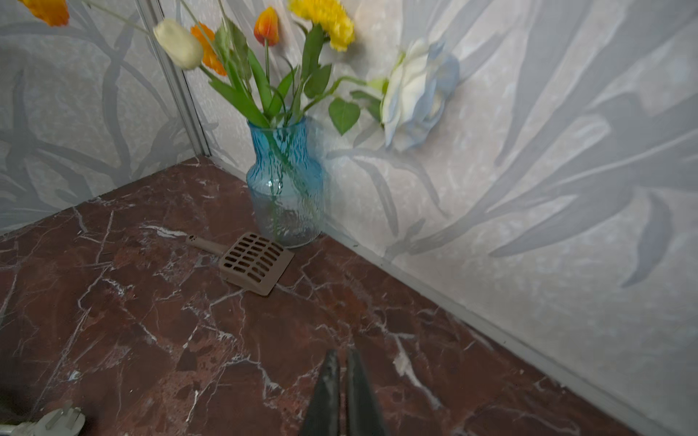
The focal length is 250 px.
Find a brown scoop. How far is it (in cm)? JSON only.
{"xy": [253, 262], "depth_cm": 38.4}
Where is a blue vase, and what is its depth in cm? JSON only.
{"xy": [284, 188], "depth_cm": 39.3}
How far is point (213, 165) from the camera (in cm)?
63.1
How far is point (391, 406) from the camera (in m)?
0.275
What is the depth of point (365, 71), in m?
0.306
